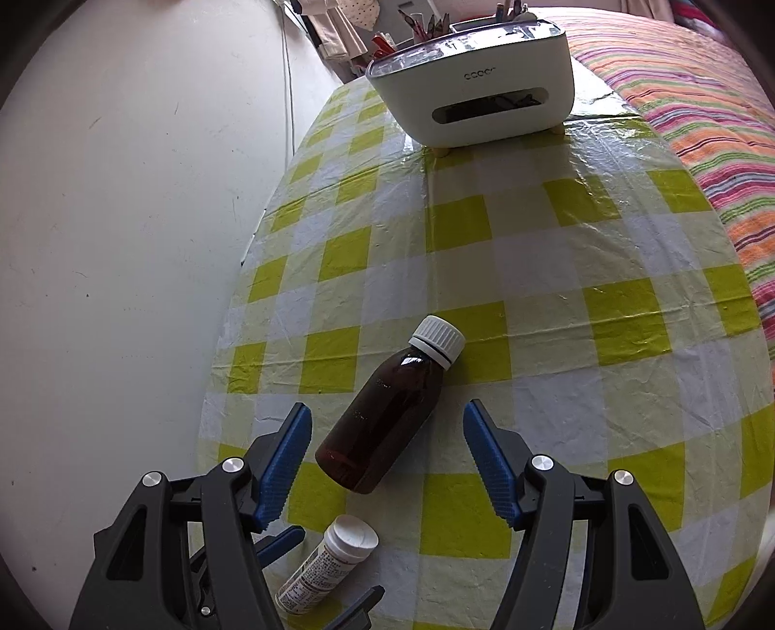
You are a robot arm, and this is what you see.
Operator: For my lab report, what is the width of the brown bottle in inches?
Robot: 1.7
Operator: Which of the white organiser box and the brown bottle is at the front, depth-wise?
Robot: brown bottle
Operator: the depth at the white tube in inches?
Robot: 5.6
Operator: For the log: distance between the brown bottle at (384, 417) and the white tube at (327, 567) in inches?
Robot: 4.4
